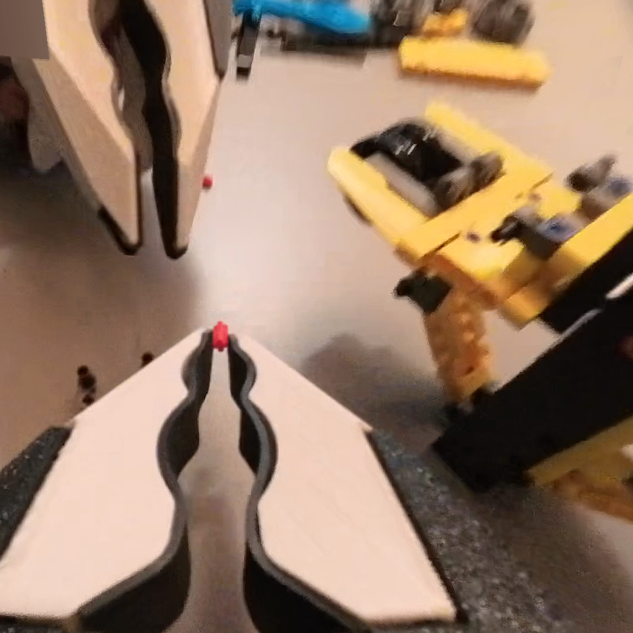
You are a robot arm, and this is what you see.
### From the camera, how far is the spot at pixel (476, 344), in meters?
It's 0.203 meters away.

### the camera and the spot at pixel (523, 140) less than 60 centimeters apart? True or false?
True.

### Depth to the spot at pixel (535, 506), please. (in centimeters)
Estimated at 19.3 centimeters.

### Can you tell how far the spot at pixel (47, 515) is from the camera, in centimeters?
It's roughly 6.6 centimeters from the lens.

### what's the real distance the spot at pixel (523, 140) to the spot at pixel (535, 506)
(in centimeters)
Just about 21.8 centimeters.

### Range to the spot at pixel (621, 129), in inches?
13.9 inches, roughly.

